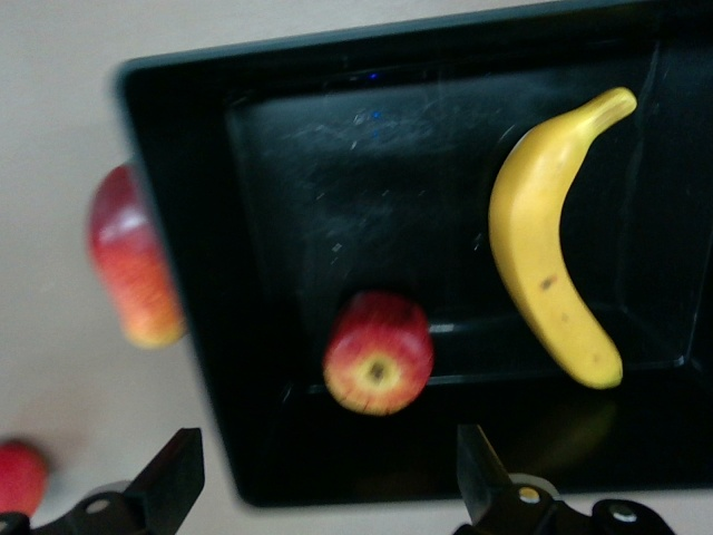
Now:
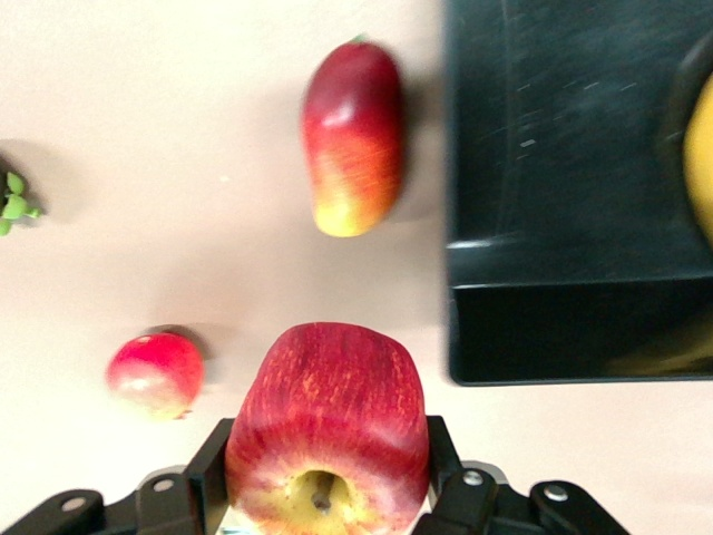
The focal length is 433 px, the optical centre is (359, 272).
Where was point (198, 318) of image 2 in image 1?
[40, 426]
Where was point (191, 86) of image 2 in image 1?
[3, 199]
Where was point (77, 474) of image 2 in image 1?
out of view
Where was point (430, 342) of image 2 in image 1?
hidden
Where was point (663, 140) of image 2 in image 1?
[472, 246]
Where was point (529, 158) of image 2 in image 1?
[344, 264]
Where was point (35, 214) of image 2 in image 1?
out of view
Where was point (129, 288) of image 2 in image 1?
out of view
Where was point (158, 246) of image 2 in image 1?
out of view
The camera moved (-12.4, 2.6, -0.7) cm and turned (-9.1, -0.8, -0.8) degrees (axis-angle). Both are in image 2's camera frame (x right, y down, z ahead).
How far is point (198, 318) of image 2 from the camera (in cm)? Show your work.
Match in image 1: (40, 426)
Lens distortion: small
Without the rotation = (40, 426) rotated by (9.1, 0.8, 0.8) degrees = (60, 347)
Shift in x = 60 - 198 = -138 px
Pixels from centre = 60 - 359 = -299 px
Depth = (focal length * move right - pixels from centre * move ahead) / shift = (433 * (-12.4) - (-299) * (-0.7)) / (-138) = (-5369.2 - 209.3) / (-138) = -5578.5 / (-138) = 40.4 cm
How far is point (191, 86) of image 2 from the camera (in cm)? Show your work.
Match in image 1: (3, 199)
Lens distortion: small
Without the rotation = (3, 199) rotated by (9.1, 0.8, 0.8) degrees = (0, 122)
Shift in x = 0 - 191 = -191 px
Pixels from centre = 0 - 359 = -359 px
Depth = (focal length * move right - pixels from centre * move ahead) / shift = (433 * (-12.4) - (-359) * (-0.7)) / (-191) = (-5369.2 - 251.3) / (-191) = -5620.5 / (-191) = 29.4 cm
